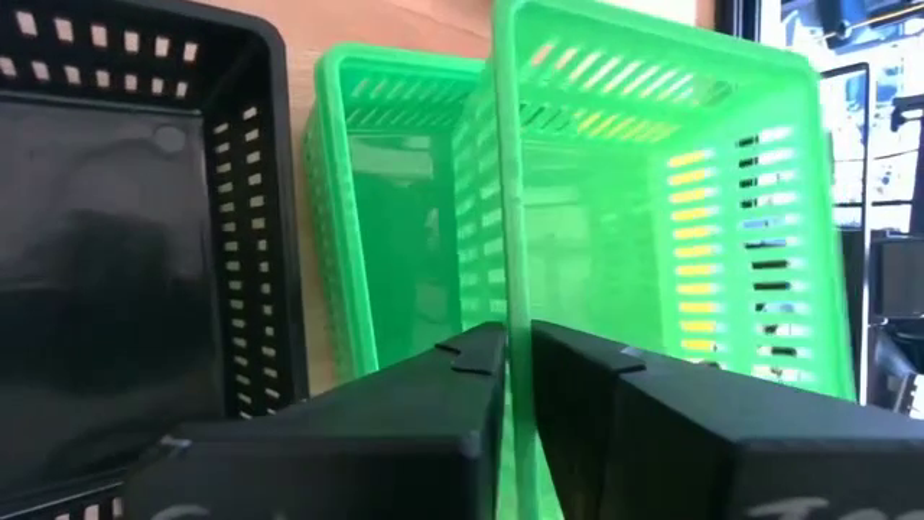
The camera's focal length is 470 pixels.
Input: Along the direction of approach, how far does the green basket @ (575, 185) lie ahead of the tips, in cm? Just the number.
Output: 10.7
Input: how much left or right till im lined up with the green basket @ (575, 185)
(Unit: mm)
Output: right 37
